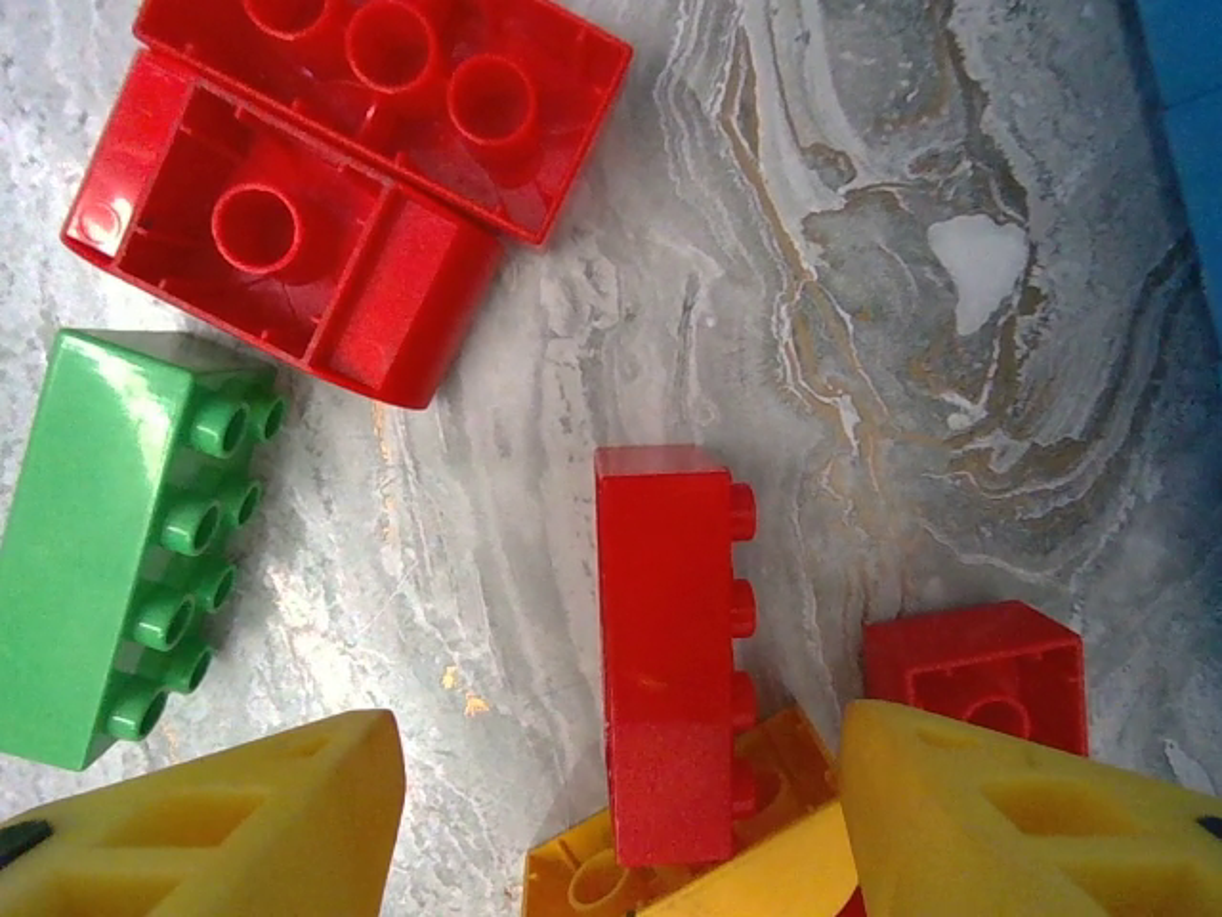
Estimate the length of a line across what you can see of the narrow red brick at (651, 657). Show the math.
True size ≈ 2.0 cm
Edges: (602, 657), (734, 657)
Size in the image = 734 − 602 = 132 px
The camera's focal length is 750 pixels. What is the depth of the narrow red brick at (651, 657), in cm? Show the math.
Distance from the camera = focal length × true size / size in the image = 750 × 2.0 / 132 = 11.4 cm
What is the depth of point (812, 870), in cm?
12.0
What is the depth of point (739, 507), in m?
0.115
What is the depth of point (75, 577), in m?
0.106
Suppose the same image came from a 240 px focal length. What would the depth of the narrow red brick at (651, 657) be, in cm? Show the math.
Distance from the camera = focal length × true size / size in the image = 240 × 2.0 / 132 = 3.6 cm
